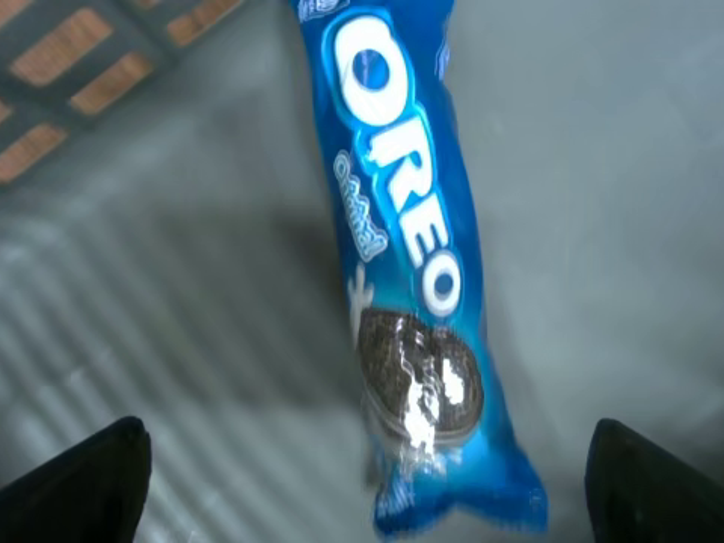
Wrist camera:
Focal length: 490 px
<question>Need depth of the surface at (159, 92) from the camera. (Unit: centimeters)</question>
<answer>It's 16.5 cm away.</answer>
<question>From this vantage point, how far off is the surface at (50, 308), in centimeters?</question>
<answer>The depth is 18.6 cm.</answer>
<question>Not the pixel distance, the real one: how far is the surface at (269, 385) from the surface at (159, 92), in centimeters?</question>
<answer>Estimated: 11.2 cm.</answer>
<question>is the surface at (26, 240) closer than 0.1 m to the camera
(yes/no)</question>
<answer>no</answer>
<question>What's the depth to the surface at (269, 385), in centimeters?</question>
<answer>18.9 cm, roughly.</answer>
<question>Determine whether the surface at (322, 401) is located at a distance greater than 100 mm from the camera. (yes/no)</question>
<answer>yes</answer>
